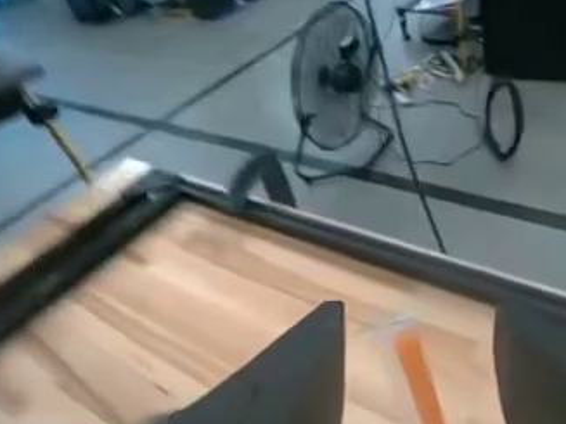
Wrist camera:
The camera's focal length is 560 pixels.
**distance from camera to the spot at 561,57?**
Close to 225 cm.

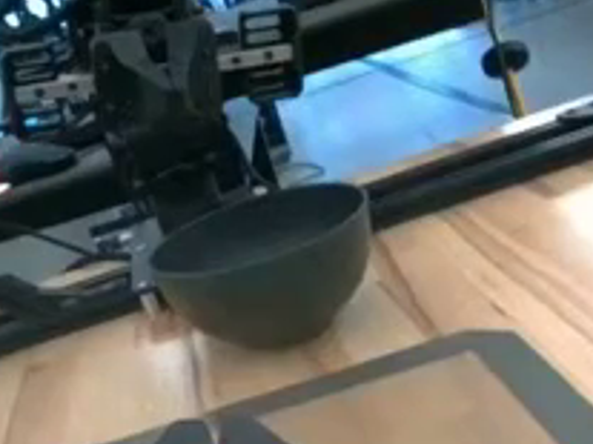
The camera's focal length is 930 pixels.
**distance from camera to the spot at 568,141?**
Close to 80 cm.

